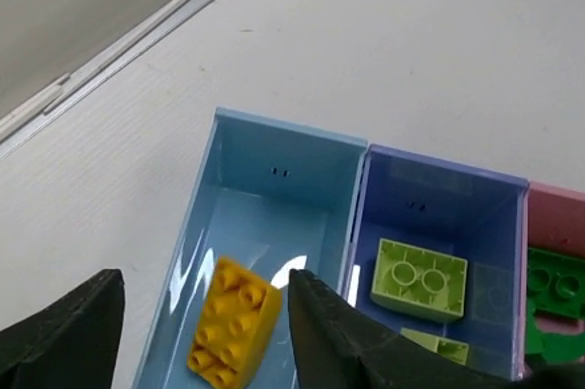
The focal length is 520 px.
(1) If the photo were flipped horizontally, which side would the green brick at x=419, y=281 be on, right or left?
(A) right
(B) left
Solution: (B)
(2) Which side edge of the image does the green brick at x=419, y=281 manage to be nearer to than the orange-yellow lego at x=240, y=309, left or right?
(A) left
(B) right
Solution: (B)
